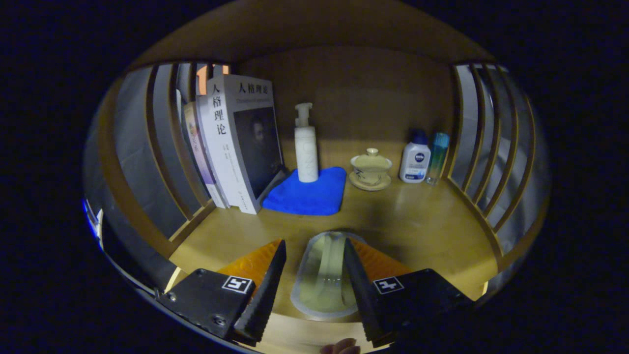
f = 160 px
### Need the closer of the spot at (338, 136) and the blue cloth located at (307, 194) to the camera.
the blue cloth located at (307, 194)

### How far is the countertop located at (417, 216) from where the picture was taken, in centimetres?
21.0 centimetres

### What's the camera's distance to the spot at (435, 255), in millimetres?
136 millimetres

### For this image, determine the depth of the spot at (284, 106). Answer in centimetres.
30.5 centimetres

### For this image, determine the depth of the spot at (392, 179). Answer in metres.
0.326 metres

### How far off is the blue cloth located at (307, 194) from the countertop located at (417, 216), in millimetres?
188 millimetres

